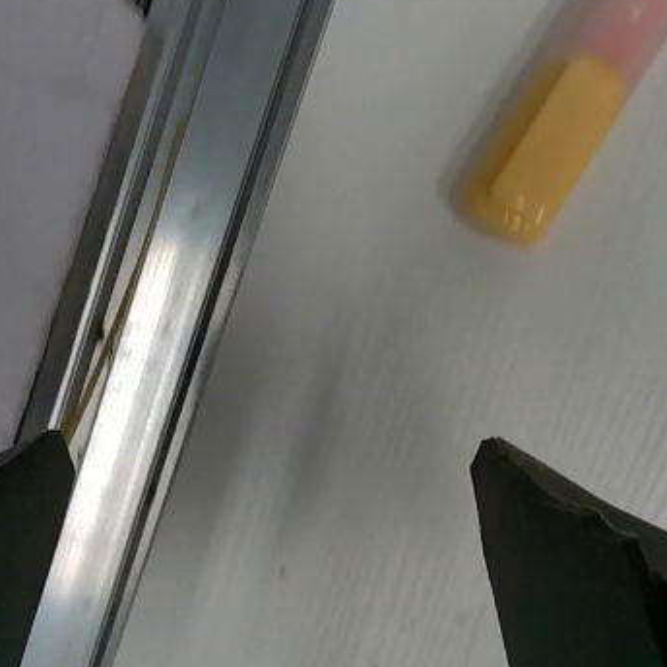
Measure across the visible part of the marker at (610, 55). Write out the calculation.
True size ~ 2.3 cm
Edge pixels: (566, 27), (643, 75)
Apparent size = sqrt((643 - 566)**2 + (75 - 27)**2) = 91 px
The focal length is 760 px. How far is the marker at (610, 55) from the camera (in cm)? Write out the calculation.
Distance from the camera = focal length * true size / apparent size = 760 * 2.3 / 91 = 19.2 cm
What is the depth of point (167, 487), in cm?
20.5
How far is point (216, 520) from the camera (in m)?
0.205
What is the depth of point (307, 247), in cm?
19.8
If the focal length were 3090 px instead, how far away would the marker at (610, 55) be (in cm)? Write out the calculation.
Distance from the camera = focal length * true size / apparent size = 3090 * 2.3 / 91 = 78.1 cm
